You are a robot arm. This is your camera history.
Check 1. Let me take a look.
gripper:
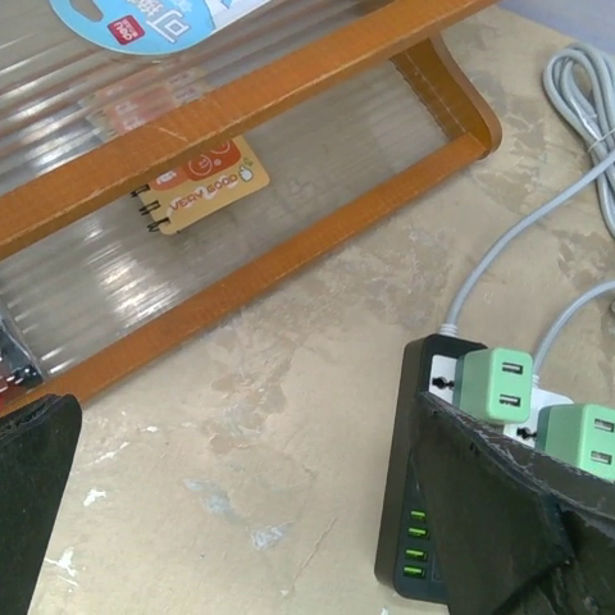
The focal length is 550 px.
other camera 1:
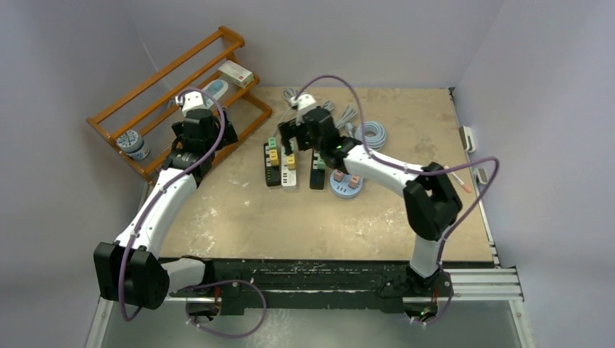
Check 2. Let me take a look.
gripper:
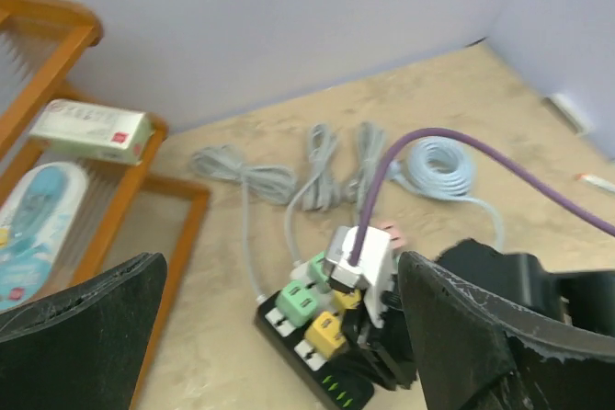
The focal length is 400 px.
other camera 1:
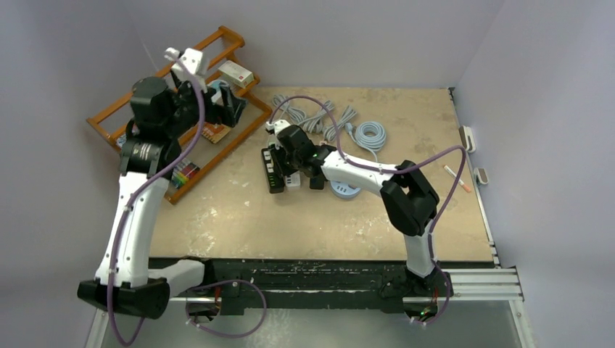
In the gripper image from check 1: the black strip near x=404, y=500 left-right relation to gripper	Right
